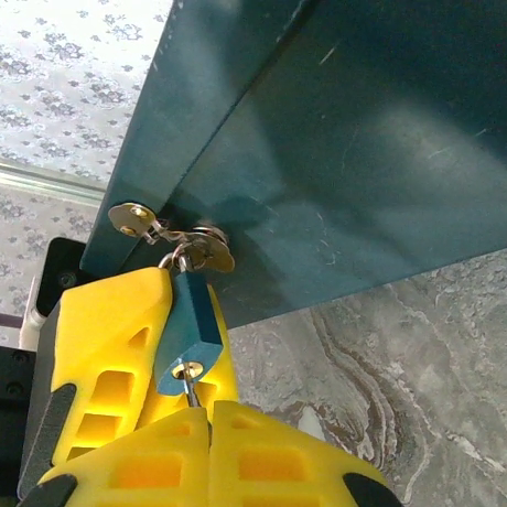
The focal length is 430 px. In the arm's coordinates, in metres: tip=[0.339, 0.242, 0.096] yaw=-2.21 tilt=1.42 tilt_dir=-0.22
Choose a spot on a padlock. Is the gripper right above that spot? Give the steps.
Padlock: pixel (184, 331)
Where the gripper would land: (479, 457)
Error right in the image ~ 0.000 m
Error up in the image ~ 0.022 m
Image right, in the arm's axes = (cos(yaw), sin(yaw)) = (cos(-2.21), sin(-2.21)) = (-0.597, -0.803)
Image up, in the arm's axes = (-sin(yaw), cos(yaw)) = (0.803, -0.597)
Move = error right * image right + error up * image up = 0.000 * (-0.597, -0.803) + 0.022 * (0.803, -0.597) = (0.018, -0.013) m
Target = tip + move = (0.339, 0.242) + (0.018, -0.013) = (0.357, 0.229) m
Distance to move = sqrt(0.018**2 + (-0.013)**2) = 0.022 m
Lined up (within 0.02 m)? 0.022 >= 0.02, so no
